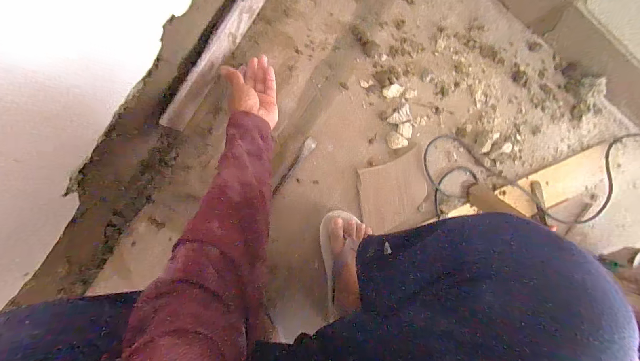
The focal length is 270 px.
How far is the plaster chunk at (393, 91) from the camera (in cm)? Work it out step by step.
Edges: (382, 93), (404, 88)
True size ≈ 4.6 cm
Size in pixels = √((404 − 382)² + (93 − 88)²) = 23 px
Distance = focal length × true size ÷ size in pixels = 270 × 4.6 ÷ 23 = 54.0 cm
